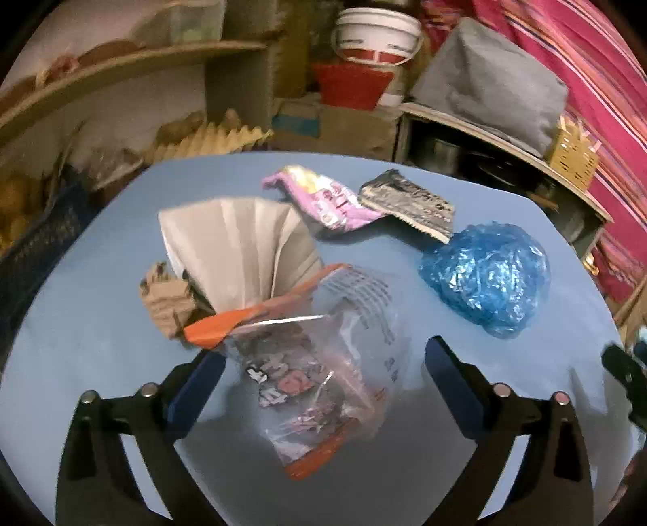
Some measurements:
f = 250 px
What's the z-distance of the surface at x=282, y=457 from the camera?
9.5 centimeters.
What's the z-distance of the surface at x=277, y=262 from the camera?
13.2 centimeters.
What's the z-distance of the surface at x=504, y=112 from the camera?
47.3 centimeters.
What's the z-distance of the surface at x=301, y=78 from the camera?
65.8 centimeters.
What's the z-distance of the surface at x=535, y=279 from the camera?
14.1 centimeters.
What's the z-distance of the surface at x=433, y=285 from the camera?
17.9 centimeters.
